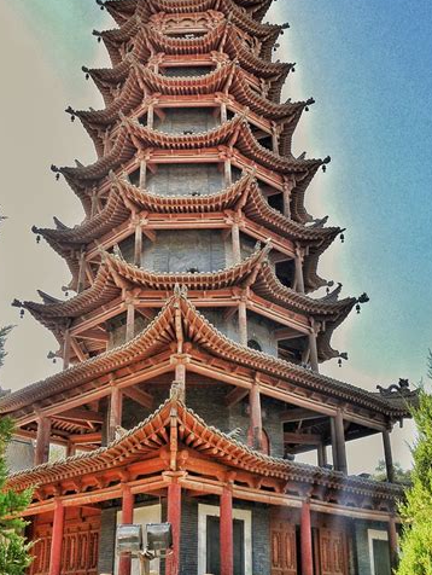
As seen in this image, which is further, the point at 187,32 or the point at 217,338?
the point at 187,32

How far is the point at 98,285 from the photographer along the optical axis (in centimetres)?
1751

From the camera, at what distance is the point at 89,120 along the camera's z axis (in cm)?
2330

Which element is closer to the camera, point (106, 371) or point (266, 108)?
point (106, 371)

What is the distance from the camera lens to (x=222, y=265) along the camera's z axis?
1866 centimetres

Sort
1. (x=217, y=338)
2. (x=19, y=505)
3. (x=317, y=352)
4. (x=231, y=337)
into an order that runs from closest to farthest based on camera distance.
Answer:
(x=19, y=505) → (x=217, y=338) → (x=231, y=337) → (x=317, y=352)

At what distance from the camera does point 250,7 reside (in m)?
26.3

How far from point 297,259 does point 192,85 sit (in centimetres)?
695

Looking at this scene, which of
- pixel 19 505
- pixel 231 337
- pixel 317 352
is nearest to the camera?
pixel 19 505

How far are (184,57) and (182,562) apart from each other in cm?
1691

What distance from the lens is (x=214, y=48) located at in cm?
2265

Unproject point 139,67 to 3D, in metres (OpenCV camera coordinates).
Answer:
(-2.55, -7.33, 20.57)

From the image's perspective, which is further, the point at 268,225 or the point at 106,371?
the point at 268,225

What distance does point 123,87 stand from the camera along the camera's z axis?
2260 cm

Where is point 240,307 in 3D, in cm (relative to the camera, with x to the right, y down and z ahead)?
(67, 53, 1689)

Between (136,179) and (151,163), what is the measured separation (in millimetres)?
1020

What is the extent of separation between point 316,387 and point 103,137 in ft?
41.6

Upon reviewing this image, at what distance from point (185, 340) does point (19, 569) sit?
29.1 feet

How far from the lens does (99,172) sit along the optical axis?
21.9 metres

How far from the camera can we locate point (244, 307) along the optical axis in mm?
16922

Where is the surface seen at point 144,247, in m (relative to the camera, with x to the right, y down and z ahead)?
(-2.21, -1.25, 19.24)

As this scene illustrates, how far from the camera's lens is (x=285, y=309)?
61.7ft

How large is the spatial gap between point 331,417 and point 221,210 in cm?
677
